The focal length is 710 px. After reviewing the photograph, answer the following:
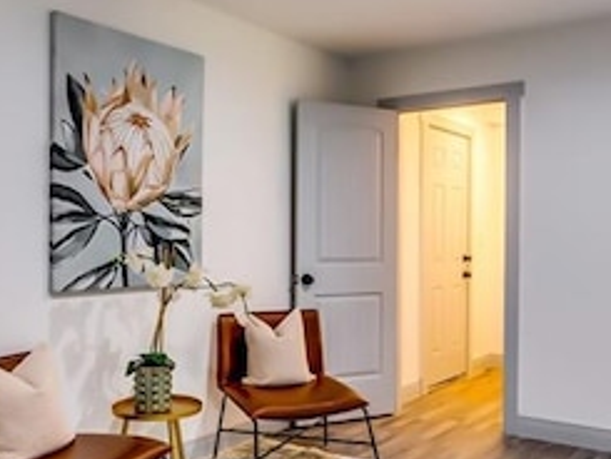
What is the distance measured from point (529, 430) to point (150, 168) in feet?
8.59

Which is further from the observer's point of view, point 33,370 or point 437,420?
point 437,420

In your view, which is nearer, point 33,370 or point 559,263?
point 33,370

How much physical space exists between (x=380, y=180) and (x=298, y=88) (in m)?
0.80

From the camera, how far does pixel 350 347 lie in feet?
14.6

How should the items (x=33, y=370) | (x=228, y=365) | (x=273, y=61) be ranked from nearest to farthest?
1. (x=33, y=370)
2. (x=228, y=365)
3. (x=273, y=61)

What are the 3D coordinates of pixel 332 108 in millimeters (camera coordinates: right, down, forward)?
(165, -742, 4416)

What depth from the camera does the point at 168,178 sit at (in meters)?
3.44

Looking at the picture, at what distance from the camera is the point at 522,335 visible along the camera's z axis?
419 cm

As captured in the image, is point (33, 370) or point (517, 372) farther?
point (517, 372)

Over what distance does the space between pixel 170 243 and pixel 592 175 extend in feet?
7.67

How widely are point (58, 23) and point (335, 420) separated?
277 cm

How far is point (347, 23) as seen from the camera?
4.10 meters

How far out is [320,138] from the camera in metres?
4.37

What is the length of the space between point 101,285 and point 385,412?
2.23 metres

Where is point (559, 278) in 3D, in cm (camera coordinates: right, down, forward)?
(145, 28, 408)

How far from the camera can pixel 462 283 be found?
6.01 meters

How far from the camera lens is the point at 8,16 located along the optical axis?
2.83 metres

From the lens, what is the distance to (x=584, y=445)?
13.0ft

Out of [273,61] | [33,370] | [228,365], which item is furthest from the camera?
[273,61]

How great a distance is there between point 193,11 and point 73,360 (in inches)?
73.0

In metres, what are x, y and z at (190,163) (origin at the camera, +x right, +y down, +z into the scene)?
(-0.58, -0.33, 3.59)

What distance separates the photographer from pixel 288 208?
4319 millimetres
